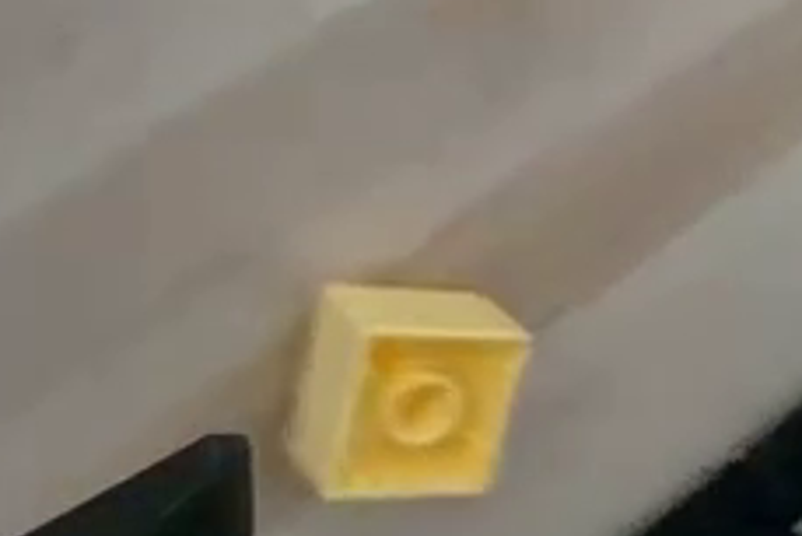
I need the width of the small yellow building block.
3.7 cm
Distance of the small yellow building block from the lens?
19.2 cm
